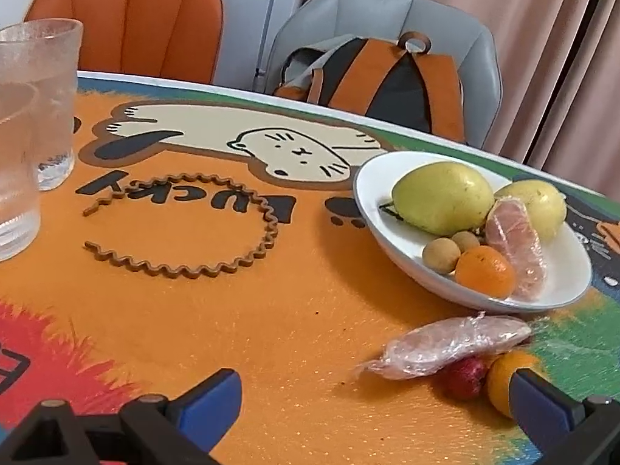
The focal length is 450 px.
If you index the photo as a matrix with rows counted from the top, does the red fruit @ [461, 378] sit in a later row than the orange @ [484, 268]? yes
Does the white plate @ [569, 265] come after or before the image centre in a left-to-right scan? after
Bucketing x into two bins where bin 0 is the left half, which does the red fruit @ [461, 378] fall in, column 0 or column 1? column 1
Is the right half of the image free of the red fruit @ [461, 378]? no
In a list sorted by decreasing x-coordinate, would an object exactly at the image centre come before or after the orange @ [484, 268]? after
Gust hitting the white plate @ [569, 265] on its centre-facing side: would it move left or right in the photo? right
